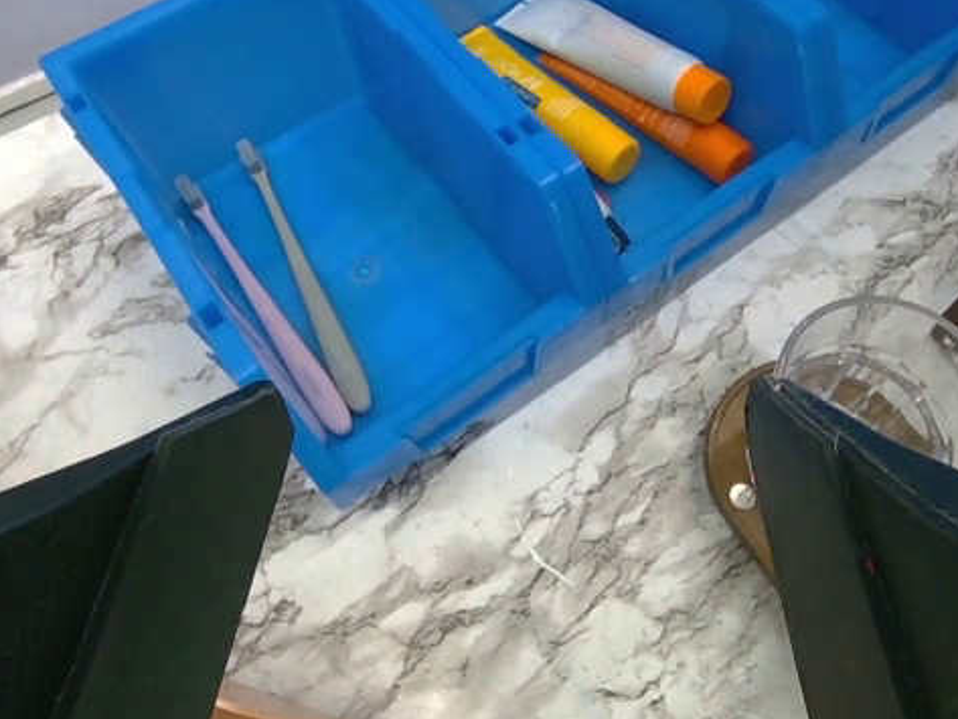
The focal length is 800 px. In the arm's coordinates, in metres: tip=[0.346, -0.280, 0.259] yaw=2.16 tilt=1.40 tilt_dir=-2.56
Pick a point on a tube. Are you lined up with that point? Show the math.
Tube: at (553, 19)
Where the gripper would land if it went straight down: (533, 608)
Offset right in the picture ≈ 0.014 m
Offset up in the picture ≈ 0.341 m
Picture right, in the arm's axes = (cos(yaw), sin(yaw)) = (cos(2.16), sin(2.16)) = (-0.556, 0.831)
Picture up, in the arm's axes = (-sin(yaw), cos(yaw)) = (-0.831, -0.556)
Move = offset right × picture right + offset up × picture up = 0.014 × (-0.556, 0.831) + 0.341 × (-0.831, -0.556) = (-0.291, -0.178) m
New position = tip + move = (0.346, -0.280) + (-0.291, -0.178) = (0.055, -0.458) m
Length of the move = √((-0.291)² + (-0.178)²) = 0.341 m
Lined up (within 0.02 m)? 0.341 ≥ 0.02, so no
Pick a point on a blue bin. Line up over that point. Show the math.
Blue bin: at (428, 211)
Where the gripper would land if it went straight down: (533, 608)
Offset right in the picture ≈ -0.059 m
Offset up in the picture ≈ 0.210 m
Picture right, in the arm's axes = (cos(yaw), sin(yaw)) = (cos(2.16), sin(2.16)) = (-0.556, 0.831)
Picture up, in the arm's axes = (-sin(yaw), cos(yaw)) = (-0.831, -0.556)
Move = offset right × picture right + offset up × picture up = -0.059 × (-0.556, 0.831) + 0.210 × (-0.831, -0.556) = (-0.142, -0.166) m
New position = tip + move = (0.346, -0.280) + (-0.142, -0.166) = (0.204, -0.446) m
Length of the move = √((-0.142)² + (-0.166)²) = 0.218 m
Lined up to begin with (within 0.02 m)? 0.218 ≥ 0.02, so no
